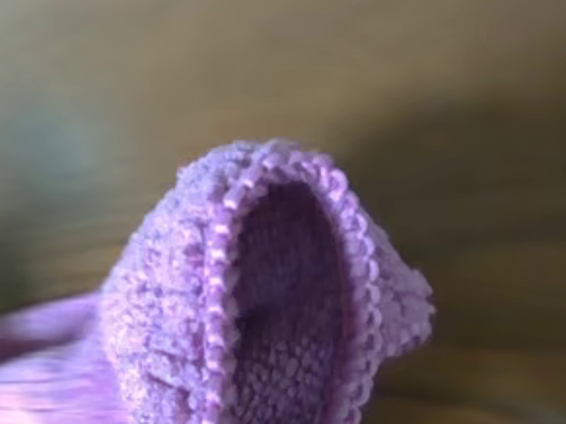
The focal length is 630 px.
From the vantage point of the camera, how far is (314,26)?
21.8cm

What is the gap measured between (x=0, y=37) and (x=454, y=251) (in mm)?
290

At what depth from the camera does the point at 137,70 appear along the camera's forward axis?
0.872 ft

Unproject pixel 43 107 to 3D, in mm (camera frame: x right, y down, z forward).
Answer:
(-117, -51, 299)

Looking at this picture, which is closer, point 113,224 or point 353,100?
point 353,100

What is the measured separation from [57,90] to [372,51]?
16.5 centimetres

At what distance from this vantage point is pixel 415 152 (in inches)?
7.23

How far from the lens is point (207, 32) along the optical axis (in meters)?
0.25

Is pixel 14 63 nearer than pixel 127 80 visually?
No

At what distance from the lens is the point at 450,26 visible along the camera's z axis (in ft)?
0.62

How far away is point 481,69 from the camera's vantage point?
0.594 ft

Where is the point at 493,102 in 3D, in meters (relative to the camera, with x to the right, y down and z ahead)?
(0.054, -0.029, 0.176)

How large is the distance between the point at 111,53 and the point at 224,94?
7.8 cm

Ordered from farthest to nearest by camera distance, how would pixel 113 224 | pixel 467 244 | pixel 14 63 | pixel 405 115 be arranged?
pixel 14 63, pixel 113 224, pixel 405 115, pixel 467 244

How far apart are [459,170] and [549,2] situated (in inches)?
1.91

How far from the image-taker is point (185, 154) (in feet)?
0.77

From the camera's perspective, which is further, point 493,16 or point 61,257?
point 61,257

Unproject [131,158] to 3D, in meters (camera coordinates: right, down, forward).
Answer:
(-0.061, -0.022, 0.251)

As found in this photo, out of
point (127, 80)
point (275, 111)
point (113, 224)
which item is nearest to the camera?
point (275, 111)

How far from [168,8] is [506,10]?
0.14 meters

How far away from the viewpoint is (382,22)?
0.20 meters

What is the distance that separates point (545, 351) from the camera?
0.496ft

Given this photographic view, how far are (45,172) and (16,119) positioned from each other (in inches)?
1.87
